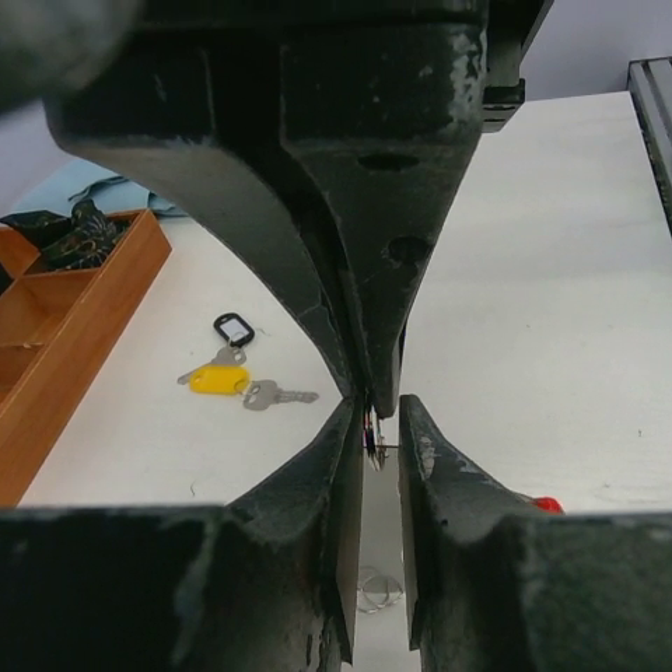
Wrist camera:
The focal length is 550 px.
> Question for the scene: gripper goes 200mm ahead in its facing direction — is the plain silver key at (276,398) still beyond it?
no
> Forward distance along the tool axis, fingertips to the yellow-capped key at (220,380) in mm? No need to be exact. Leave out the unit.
146
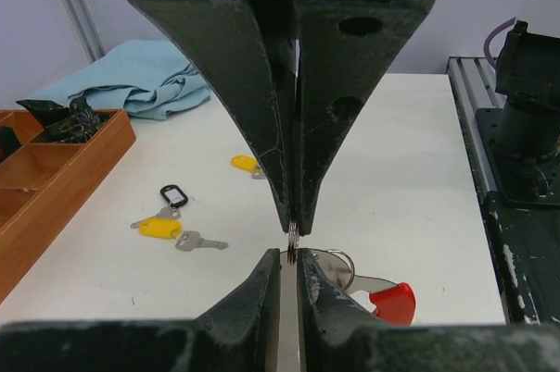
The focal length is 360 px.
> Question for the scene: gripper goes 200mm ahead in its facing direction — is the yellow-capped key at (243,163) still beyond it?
yes
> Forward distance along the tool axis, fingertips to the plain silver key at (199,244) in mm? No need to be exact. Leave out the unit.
120
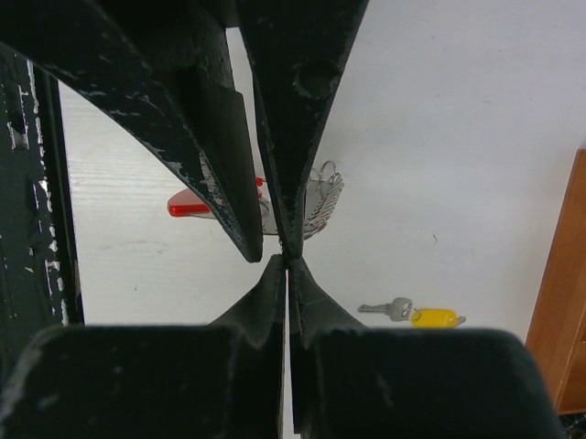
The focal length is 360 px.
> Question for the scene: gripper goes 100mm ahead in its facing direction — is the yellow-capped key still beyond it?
no
